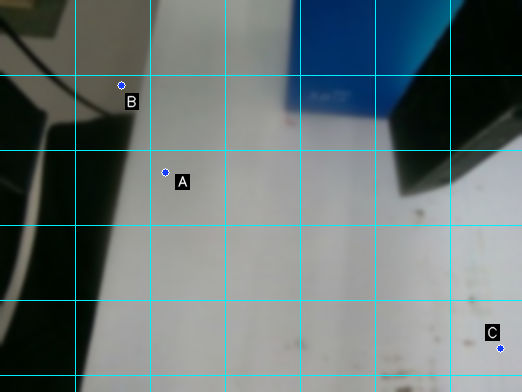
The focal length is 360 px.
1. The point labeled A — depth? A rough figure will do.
31 centimetres.
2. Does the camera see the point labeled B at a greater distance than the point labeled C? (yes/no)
Yes.
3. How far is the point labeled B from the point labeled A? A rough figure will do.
97 centimetres.
